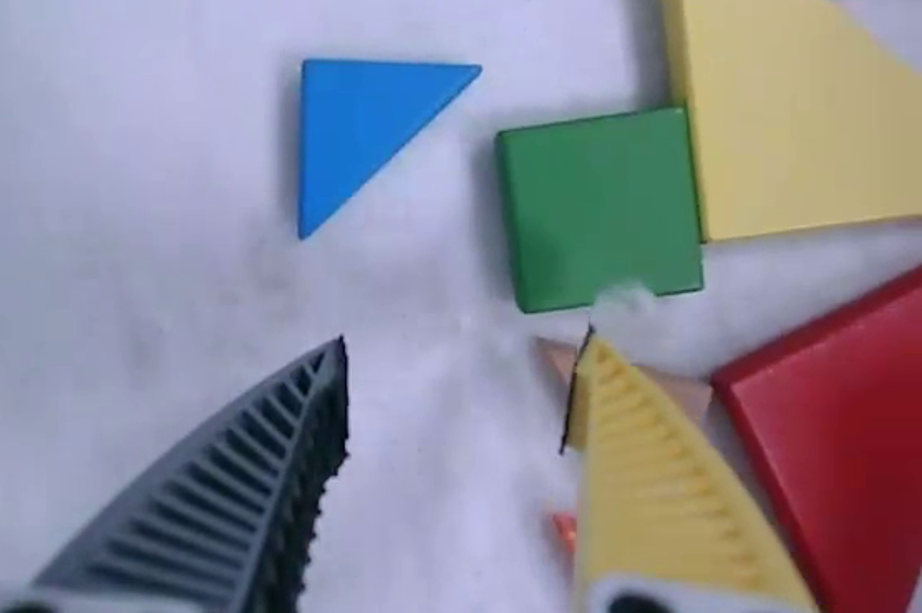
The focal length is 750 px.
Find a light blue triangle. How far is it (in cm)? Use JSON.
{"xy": [360, 126], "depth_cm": 14.2}
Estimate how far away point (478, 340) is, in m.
0.152
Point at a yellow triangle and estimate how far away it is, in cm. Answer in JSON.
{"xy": [790, 103], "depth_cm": 14.1}
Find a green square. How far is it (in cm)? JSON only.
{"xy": [599, 209], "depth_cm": 14.2}
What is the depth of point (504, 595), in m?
0.155
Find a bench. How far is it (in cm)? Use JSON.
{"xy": [62, 85], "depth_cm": 15.2}
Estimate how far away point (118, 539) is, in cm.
8.5
